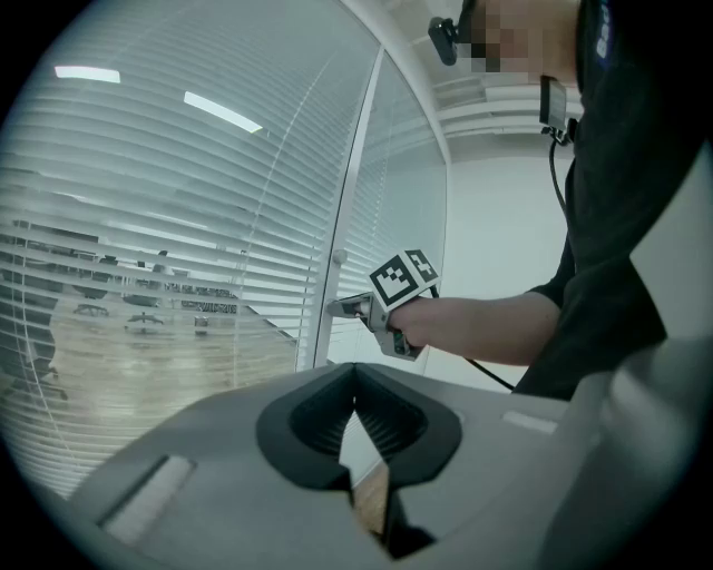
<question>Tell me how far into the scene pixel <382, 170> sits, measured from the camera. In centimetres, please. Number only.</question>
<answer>42.8</answer>
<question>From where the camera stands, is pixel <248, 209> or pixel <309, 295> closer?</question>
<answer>pixel <248, 209></answer>
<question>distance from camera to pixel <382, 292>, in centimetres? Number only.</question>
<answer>22.1</answer>
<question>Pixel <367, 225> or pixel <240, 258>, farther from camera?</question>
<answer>pixel <367, 225></answer>
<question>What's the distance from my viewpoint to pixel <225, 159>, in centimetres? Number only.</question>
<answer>16.4</answer>
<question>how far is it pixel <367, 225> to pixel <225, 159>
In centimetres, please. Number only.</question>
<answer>31.1</answer>
